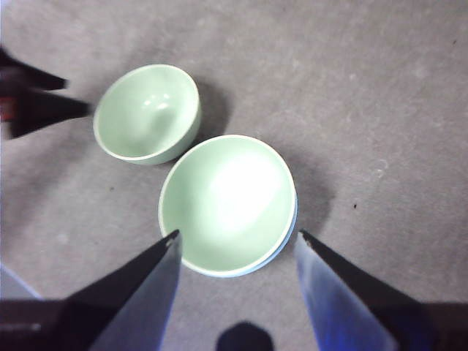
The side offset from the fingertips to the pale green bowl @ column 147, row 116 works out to 12.9 cm left.
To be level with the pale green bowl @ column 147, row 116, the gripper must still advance 34.6 cm.
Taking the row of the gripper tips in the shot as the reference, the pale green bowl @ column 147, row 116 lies above it.
